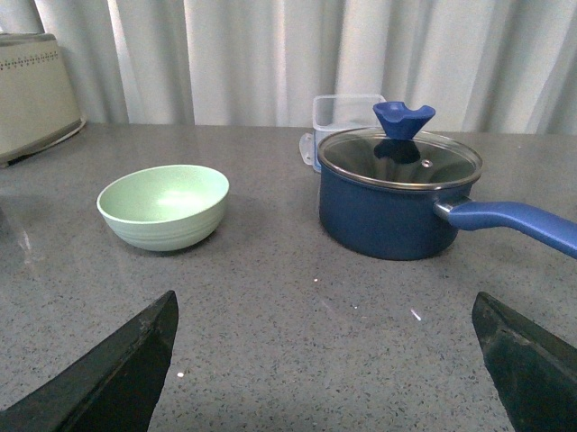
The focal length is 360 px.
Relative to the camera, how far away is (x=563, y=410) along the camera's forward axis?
0.234 feet

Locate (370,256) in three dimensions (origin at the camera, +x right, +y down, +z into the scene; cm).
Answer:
(8.7, 3.9, 38.0)

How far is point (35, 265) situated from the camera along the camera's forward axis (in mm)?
368

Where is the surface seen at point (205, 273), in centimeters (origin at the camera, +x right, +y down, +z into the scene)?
(-8.4, 5.3, 35.8)

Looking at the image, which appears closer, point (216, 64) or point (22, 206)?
point (22, 206)

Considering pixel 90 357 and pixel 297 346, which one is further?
pixel 297 346

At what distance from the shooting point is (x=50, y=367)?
10.40 inches

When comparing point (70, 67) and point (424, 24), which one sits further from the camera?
point (70, 67)

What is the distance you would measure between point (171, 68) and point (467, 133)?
64.4cm

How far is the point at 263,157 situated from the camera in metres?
0.629

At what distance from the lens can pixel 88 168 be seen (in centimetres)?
59.0

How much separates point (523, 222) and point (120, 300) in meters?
0.340

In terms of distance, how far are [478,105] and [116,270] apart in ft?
2.444

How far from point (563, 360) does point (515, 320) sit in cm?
1.4

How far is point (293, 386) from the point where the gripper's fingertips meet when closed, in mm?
178

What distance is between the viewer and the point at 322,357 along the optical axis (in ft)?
0.892

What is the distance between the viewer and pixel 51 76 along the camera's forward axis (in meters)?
0.678

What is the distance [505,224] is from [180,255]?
305 millimetres

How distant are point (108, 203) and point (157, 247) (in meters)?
0.077

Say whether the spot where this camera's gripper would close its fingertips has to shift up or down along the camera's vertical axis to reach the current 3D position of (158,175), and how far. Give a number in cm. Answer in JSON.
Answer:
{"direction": "up", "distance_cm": 7.8}

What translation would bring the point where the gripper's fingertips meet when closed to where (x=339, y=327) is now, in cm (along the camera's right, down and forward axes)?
(3.4, 6.6, 19.8)

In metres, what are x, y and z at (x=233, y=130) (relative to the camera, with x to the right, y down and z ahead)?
(-0.117, -0.190, 0.761)

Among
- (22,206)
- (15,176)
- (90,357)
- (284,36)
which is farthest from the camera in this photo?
(284,36)

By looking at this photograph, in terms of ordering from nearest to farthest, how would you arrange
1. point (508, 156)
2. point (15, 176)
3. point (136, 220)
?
point (136, 220) < point (15, 176) < point (508, 156)

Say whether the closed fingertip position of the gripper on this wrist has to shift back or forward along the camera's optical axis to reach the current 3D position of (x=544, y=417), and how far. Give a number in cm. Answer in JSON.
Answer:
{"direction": "back", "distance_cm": 2.5}

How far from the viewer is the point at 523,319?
0.281 ft

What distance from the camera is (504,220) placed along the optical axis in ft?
0.906
